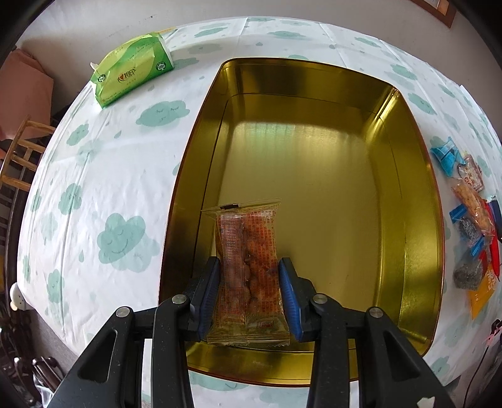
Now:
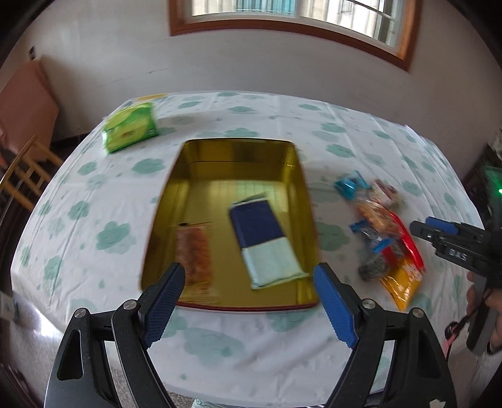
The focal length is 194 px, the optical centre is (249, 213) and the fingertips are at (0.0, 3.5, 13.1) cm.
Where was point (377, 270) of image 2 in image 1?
[475, 282]
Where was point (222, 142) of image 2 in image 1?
[280, 64]
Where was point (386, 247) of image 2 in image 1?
[482, 250]
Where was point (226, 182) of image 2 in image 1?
[287, 129]
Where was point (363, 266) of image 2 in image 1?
[461, 271]
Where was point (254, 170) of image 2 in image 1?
[328, 114]
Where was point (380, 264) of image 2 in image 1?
[479, 275]
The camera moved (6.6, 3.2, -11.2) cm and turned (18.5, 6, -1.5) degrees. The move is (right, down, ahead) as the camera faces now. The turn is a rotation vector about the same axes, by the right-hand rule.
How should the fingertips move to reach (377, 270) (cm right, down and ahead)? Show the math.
Match in image 1: (475, 282)
Lens distortion: too large to triangulate
Depth by eye ~ 18.2 cm
Right of the camera ~ 14.8 cm
Down from the camera ~ 6.6 cm
From the fingertips = (right, down, depth) - fingertips = (14.8, 6.6, 18.2) - (0.0, 3.5, 13.1) = (14.8, 3.1, 5.1) cm
Between the fingers? no
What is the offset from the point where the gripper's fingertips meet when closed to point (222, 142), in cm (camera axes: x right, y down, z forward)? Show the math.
Match in image 1: (280, 64)
Lens distortion: too large to triangulate
Depth by eye ~ 28.4 cm
Right of the camera ~ -4.2 cm
Down from the camera ~ -11.1 cm
From the fingertips = (right, down, depth) - fingertips = (-4.2, -11.1, 28.4) - (0.0, 3.5, 13.1) = (-4.2, -14.6, 15.3) cm
Between the fingers? no
